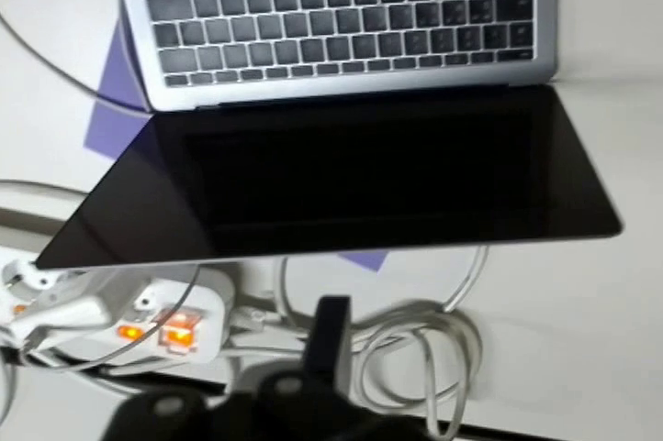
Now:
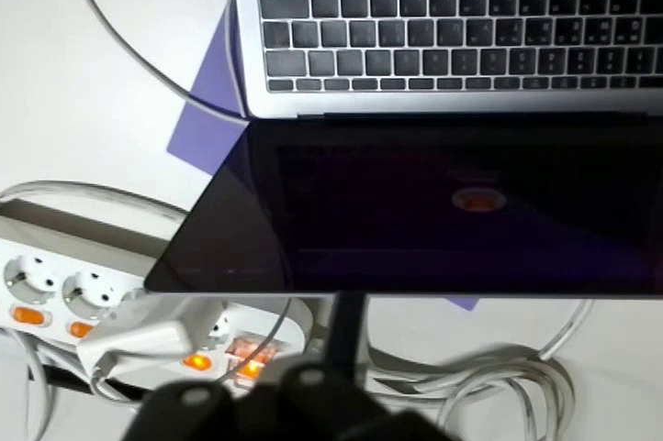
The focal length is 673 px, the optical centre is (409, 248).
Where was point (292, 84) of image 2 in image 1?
[187, 79]
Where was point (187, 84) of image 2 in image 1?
[94, 85]
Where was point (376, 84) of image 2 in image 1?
[262, 74]
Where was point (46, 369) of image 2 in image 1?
[3, 350]
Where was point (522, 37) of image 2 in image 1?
[386, 22]
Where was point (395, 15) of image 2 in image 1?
[270, 10]
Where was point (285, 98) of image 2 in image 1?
[182, 92]
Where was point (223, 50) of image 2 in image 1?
[122, 52]
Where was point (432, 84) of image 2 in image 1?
[312, 71]
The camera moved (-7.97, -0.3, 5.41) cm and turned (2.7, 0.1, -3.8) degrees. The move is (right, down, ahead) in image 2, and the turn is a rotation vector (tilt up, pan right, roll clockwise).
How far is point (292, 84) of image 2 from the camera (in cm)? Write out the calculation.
In image 1: (187, 79)
Lens distortion: small
Without the rotation = (187, 79) rotated by (-2.7, -0.1, 3.8) degrees = (199, 98)
Parallax in x = 199 - 292 = -93 px
Pixels from centre = 199 - 409 = -210 px
Depth = (focal length * move right - pixels from centre * move ahead) / parallax = (673 * (-7.97) - (-210) * 5.41) / (-93) = (-5363.81 - (-1136.1)) / (-93) = -4227.71 / (-93) = 45.5 cm
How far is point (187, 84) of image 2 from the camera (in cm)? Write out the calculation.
In image 1: (94, 85)
Lens distortion: small
Without the rotation = (94, 85) rotated by (-2.7, -0.1, 3.8) degrees = (106, 98)
Parallax in x = 106 - 187 = -81 px
Pixels from centre = 106 - 409 = -303 px
Depth = (focal length * move right - pixels from centre * move ahead) / parallax = (673 * (-7.97) - (-303) * 5.41) / (-81) = (-5363.81 - (-1639.23)) / (-81) = -3724.58 / (-81) = 46.0 cm
